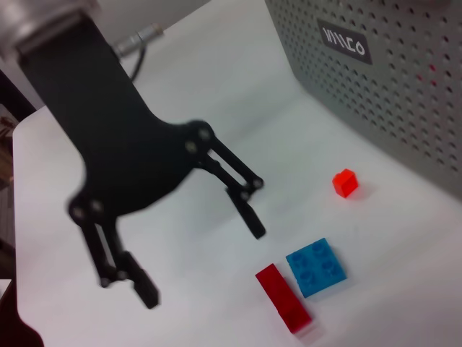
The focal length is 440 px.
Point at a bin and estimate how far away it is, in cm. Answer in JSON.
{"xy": [404, 87], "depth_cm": 26.4}
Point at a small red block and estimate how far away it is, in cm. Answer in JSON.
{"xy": [346, 183], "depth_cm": 33.2}
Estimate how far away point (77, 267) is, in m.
0.41
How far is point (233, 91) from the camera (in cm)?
50.1
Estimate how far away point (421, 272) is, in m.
0.28
